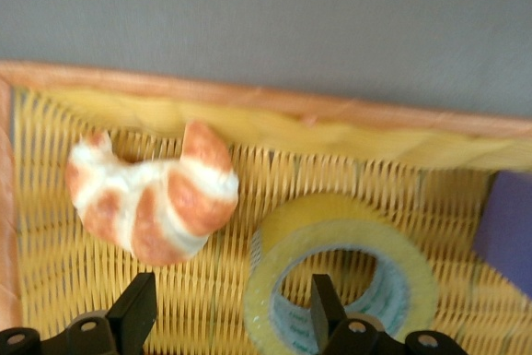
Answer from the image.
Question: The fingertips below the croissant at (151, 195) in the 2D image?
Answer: yes

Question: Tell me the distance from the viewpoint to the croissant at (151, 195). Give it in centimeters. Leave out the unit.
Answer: 20.0

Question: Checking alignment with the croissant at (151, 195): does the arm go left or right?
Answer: left

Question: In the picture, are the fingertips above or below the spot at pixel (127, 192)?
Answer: below

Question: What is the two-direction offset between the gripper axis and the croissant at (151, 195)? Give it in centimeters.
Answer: left: 4.8 and up: 4.3

